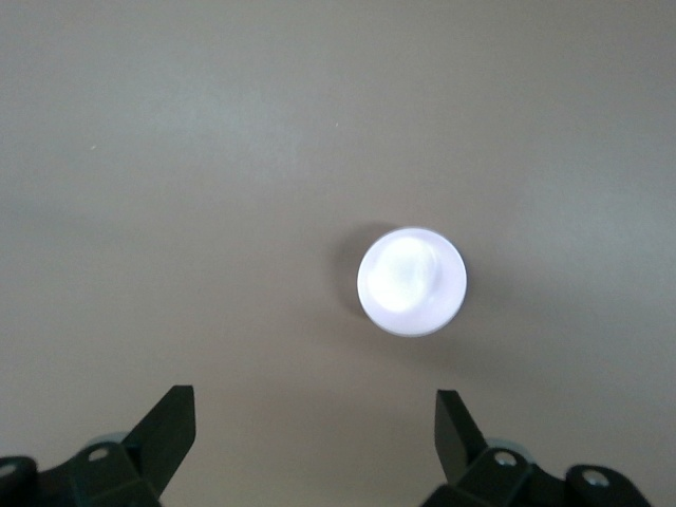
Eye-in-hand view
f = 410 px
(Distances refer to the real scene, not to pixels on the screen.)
### How long would a straight line from the spot at (x=409, y=188) to the spot at (x=390, y=106) be? Tell me briefly.
About 9.6 cm, straight-line.

### Can you measure the spot at (x=452, y=83) to the spot at (x=656, y=375)? Tell me briefly.
That's roughly 43.9 cm.

### What depth would a depth sensor at the camera report for the spot at (x=390, y=106)? Tell me briefly.
About 46.8 cm.

### what depth is the spot at (x=642, y=58) at
Tell me briefly.
Depth: 45.8 cm.

### Please report the distance between the lens and the spot at (x=409, y=188). Tell me briefly.
48.1 cm, roughly.

### Depth of the spot at (x=452, y=83) from the viewer? Tell me briefly.
It's 46.4 cm away.

### Kindly provide the distance between the spot at (x=635, y=217) and the spot at (x=642, y=58). Tell me briefly.
Close to 17.8 cm.

